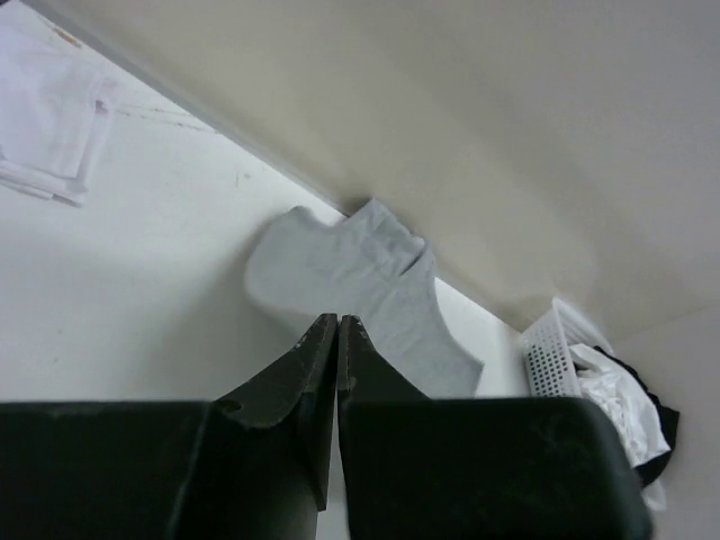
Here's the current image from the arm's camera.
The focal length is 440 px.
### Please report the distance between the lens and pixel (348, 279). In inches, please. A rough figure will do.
25 in

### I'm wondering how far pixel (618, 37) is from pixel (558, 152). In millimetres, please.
153 mm

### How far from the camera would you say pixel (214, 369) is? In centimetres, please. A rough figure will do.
43 cm

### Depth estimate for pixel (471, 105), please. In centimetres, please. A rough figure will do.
56 cm

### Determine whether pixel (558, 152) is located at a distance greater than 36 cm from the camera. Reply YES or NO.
YES

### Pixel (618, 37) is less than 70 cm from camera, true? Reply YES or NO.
YES

